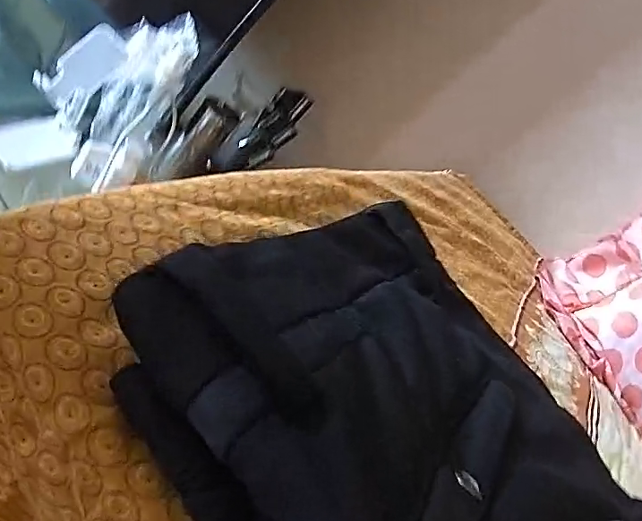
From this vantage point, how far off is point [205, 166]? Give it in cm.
71.2 centimeters
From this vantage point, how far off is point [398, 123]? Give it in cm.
73.0 centimeters
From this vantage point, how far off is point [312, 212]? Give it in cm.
28.2 centimeters
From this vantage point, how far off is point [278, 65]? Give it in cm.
78.9 centimeters
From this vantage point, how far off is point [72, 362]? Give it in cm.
13.3 centimeters
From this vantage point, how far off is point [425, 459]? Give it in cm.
16.1 centimeters
